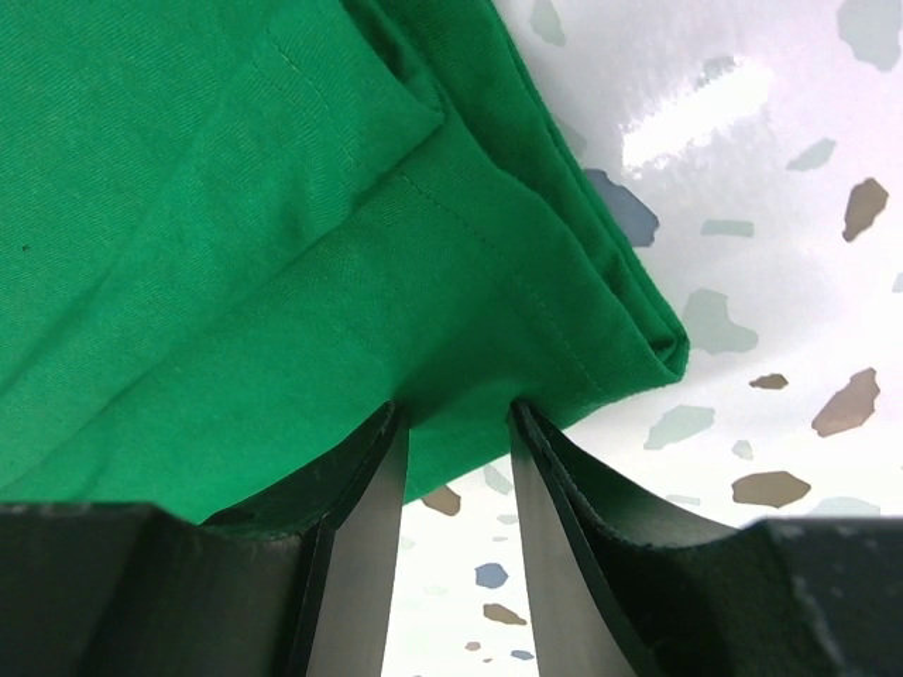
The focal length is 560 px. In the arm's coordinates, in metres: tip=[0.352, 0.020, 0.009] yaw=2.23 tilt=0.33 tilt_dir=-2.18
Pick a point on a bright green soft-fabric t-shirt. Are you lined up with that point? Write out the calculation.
Bright green soft-fabric t-shirt: at (289, 215)
Going straight down, the gripper lands at: (458, 411)
Offset right in the image ≈ -0.038 m
Offset up in the image ≈ 0.054 m
Image right, in the arm's axes = (cos(yaw), sin(yaw)) = (cos(2.23), sin(2.23)) = (-0.612, 0.790)
Image up, in the arm's axes = (-sin(yaw), cos(yaw)) = (-0.790, -0.612)
Move = offset right × image right + offset up × image up = -0.038 × (-0.612, 0.790) + 0.054 × (-0.790, -0.612) = (-0.019, -0.063) m
Goal = tip + move = (0.352, 0.020) + (-0.019, -0.063) = (0.333, -0.043) m
Distance to move = √((-0.019)² + (-0.063)²) = 0.066 m
Lined up (within 0.02 m)? 0.066 ≥ 0.02, so no
